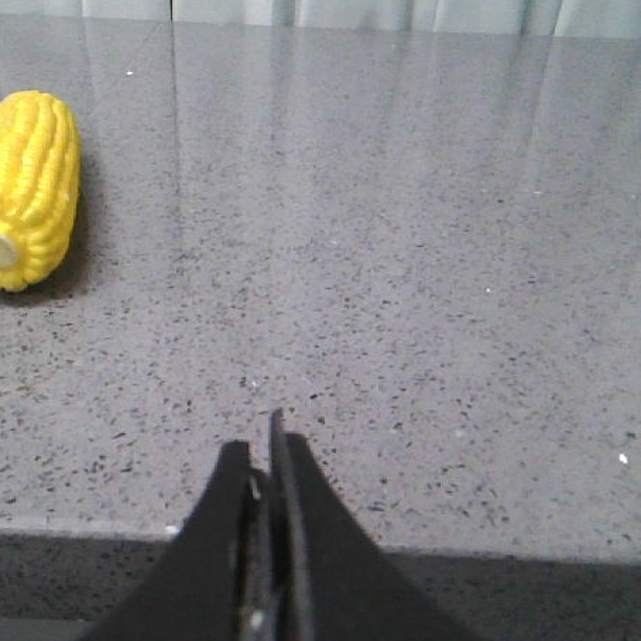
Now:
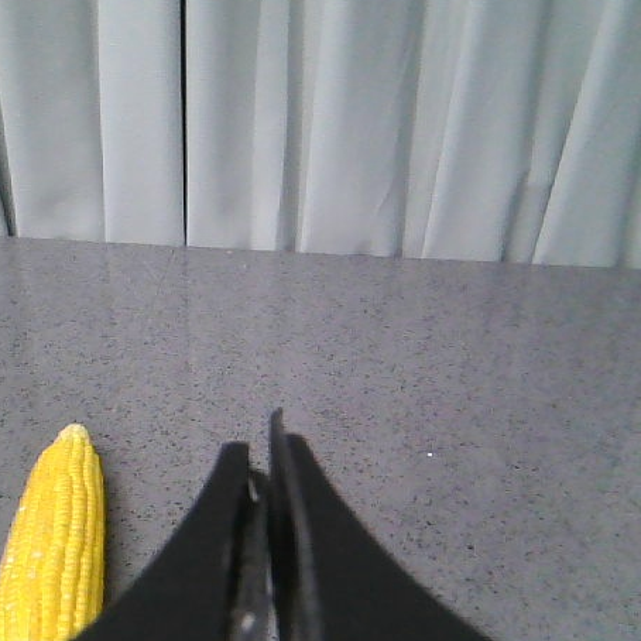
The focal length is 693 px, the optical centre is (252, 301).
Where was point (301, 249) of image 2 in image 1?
[300, 23]
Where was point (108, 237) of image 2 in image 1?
[85, 12]
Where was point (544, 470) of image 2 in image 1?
[578, 156]
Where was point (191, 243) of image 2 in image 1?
[177, 17]
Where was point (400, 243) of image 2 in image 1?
[409, 16]
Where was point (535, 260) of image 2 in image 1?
[557, 32]
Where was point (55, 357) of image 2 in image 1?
[26, 84]
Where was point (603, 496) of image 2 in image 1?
out of view
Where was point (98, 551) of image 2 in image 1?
[70, 158]
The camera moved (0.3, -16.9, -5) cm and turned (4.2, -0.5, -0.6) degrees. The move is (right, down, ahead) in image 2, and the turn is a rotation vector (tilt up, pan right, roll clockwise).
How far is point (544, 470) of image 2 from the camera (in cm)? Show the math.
Match in image 1: (578, 156)
Lens distortion: small
Without the rotation = (578, 156) rotated by (-4.2, 0.5, 0.6) degrees = (583, 211)
Disparity in y = 211 - 470 = -259 px
Pixels from centre = 211 - 301 = -90 px
Depth = (focal length * move down - pixels from centre * move ahead) / disparity = (693 * (-16.9) - (-90) * (-5)) / (-259) = (-11711.7 - 450) / (-259) = -12161.7 / (-259) = 47.0 cm
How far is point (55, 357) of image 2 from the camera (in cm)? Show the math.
Match in image 1: (26, 84)
Lens distortion: small
Without the rotation = (26, 84) rotated by (-4.2, 0.5, 0.6) degrees = (39, 137)
Disparity in y = 137 - 357 = -220 px
Pixels from centre = 137 - 301 = -164 px
Depth = (focal length * move down - pixels from centre * move ahead) / disparity = (693 * (-16.9) - (-164) * (-5)) / (-220) = (-11711.7 - 820) / (-220) = -12531.7 / (-220) = 57.0 cm
